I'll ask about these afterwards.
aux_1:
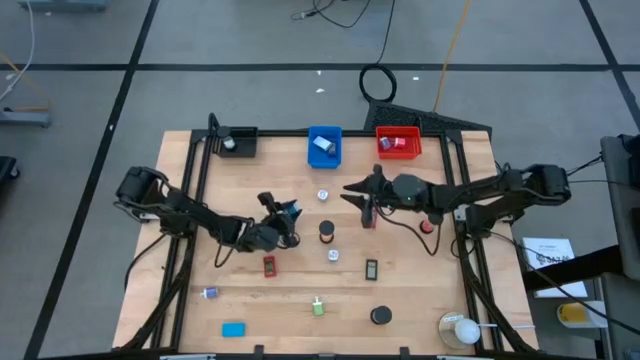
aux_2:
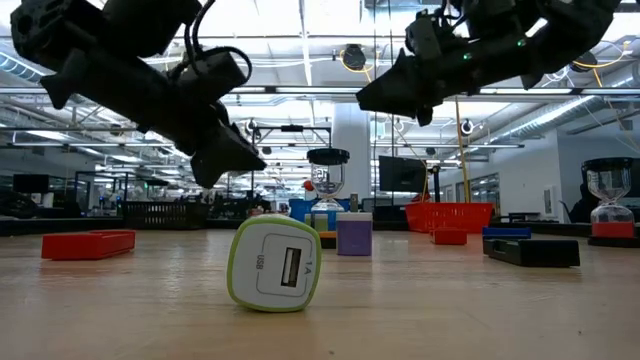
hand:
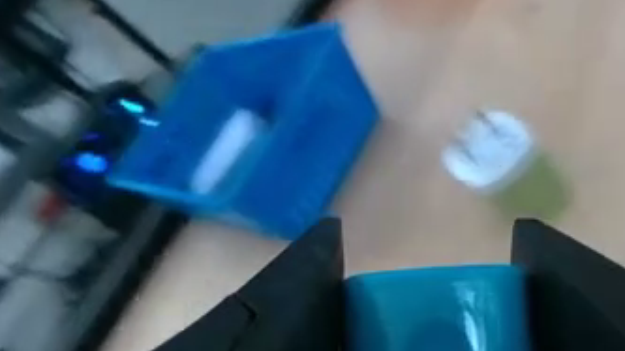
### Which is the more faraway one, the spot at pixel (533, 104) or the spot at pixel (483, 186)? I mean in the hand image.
The spot at pixel (533, 104).

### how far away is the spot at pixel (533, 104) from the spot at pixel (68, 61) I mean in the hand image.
115.1 inches.

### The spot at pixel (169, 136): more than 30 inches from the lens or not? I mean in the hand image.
No.

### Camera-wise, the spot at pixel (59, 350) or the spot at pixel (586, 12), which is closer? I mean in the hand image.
The spot at pixel (586, 12).

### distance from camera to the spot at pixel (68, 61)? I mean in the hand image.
113.1 inches.

